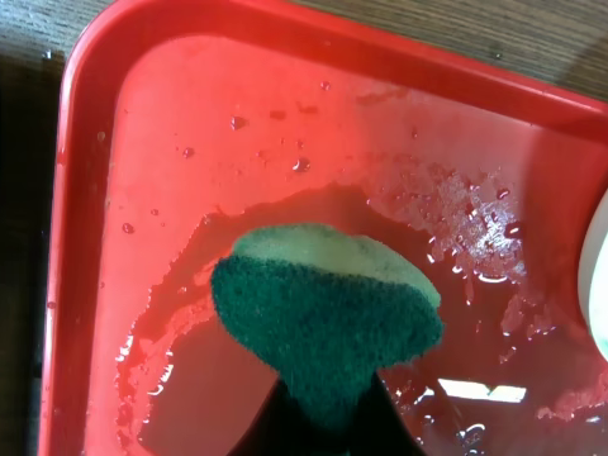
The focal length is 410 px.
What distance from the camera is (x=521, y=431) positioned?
0.244 m

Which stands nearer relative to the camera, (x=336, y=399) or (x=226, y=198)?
(x=336, y=399)

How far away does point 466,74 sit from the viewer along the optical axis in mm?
163

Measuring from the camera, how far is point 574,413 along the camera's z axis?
0.247 meters

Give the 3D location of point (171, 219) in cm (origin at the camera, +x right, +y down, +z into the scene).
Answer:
(-5.5, -0.3, 17.5)

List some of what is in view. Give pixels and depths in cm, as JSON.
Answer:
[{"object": "green sponge", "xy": [324, 316], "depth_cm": 7.4}]

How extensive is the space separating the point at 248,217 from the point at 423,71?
95 millimetres

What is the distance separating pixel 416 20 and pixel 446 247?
103 mm

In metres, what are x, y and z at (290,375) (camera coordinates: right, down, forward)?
(-0.002, 0.027, 0.076)

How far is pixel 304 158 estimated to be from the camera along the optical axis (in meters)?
0.176

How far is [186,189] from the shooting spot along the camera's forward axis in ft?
0.566

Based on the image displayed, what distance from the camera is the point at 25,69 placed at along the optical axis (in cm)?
15.5

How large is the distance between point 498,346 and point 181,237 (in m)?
0.177

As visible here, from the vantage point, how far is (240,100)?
6.52 inches

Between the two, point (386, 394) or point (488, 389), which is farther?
point (488, 389)

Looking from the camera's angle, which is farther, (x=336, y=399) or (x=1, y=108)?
(x=1, y=108)

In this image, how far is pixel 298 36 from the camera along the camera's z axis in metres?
0.154

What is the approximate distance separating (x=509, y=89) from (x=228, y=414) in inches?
7.92
